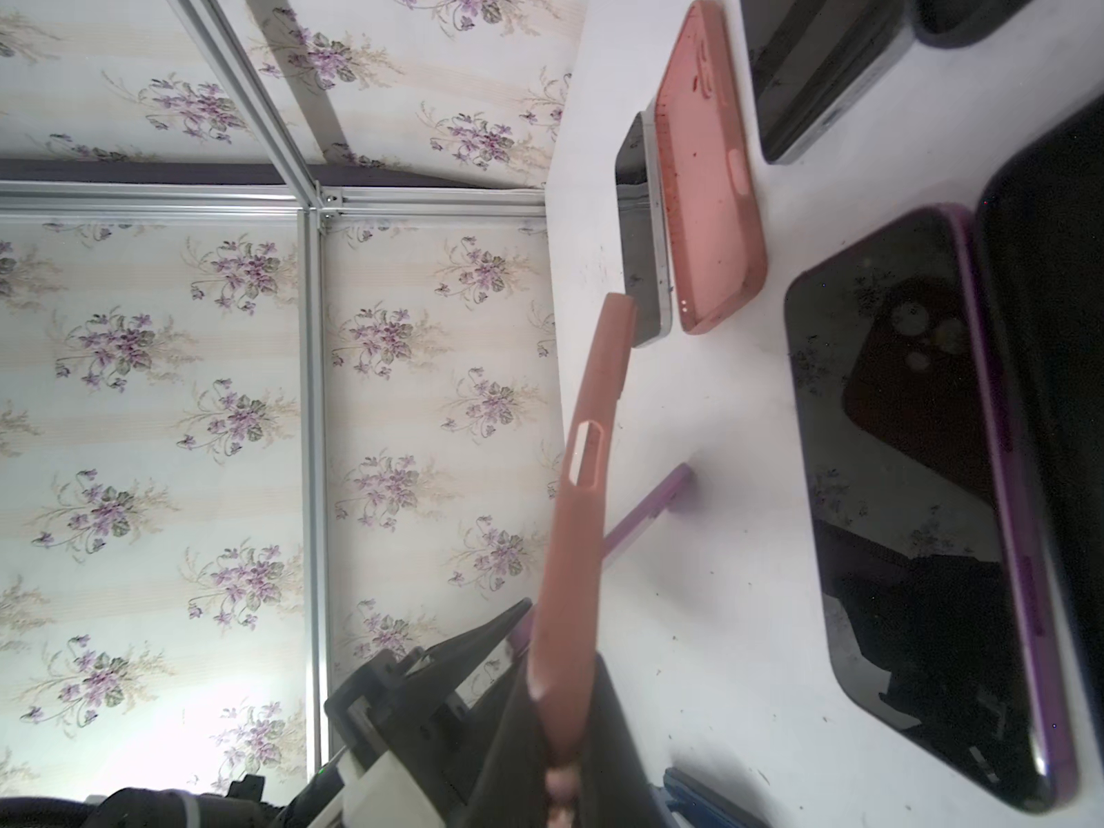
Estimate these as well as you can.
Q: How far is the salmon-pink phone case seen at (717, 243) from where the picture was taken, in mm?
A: 247 millimeters.
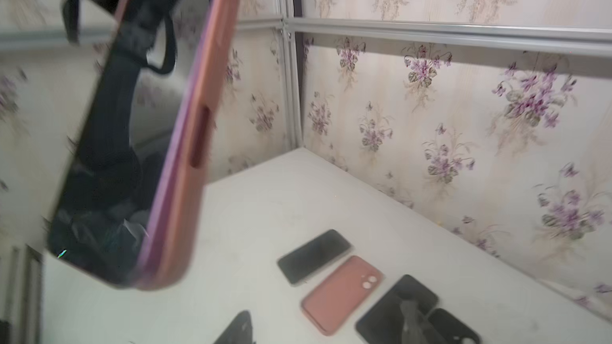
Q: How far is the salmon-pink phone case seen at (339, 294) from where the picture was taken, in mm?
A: 475 millimeters.
